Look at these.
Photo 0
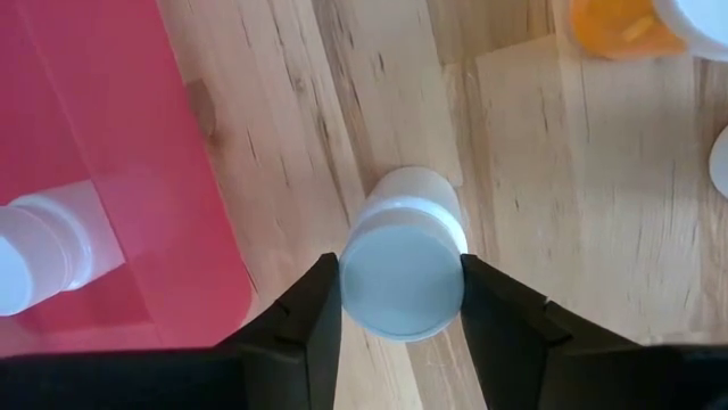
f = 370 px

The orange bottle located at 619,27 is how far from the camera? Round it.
12cm

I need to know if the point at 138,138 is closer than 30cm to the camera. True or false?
true

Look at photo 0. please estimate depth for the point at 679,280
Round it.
16cm

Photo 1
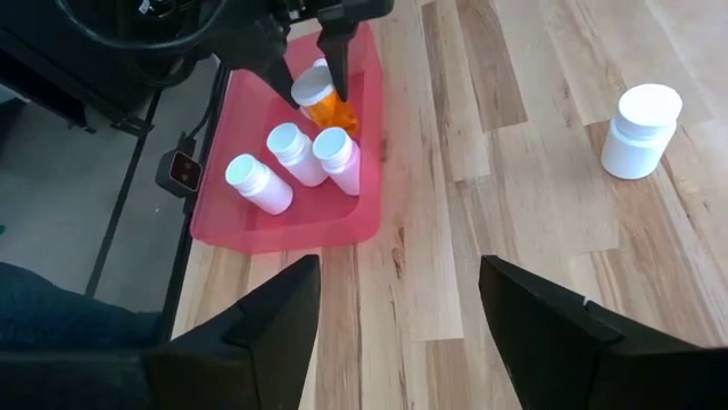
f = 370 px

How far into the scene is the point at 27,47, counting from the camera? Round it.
164cm

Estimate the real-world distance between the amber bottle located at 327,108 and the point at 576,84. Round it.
24cm

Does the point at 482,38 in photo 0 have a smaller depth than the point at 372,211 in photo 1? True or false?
true

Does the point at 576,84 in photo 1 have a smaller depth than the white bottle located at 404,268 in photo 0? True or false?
false

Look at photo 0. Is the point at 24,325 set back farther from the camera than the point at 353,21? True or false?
true

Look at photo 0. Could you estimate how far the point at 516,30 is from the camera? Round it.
14cm

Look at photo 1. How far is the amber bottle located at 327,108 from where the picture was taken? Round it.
35cm

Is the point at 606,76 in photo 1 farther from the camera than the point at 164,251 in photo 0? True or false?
true

